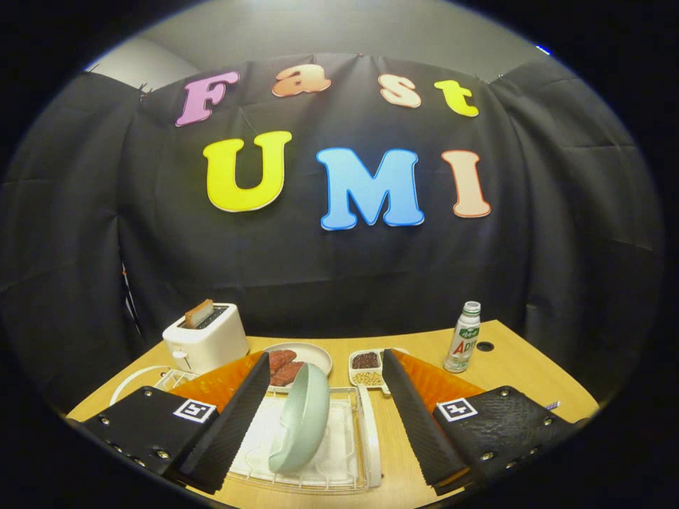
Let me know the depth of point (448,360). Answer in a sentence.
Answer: I'd say 42.6 centimeters.
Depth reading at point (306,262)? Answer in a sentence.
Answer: The depth is 72.5 centimeters.
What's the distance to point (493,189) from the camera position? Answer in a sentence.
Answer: The depth is 76.5 centimeters.
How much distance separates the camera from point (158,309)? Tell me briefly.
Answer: Roughly 68.9 centimeters from the viewpoint.
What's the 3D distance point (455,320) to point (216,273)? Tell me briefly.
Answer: About 90.1 centimeters apart.
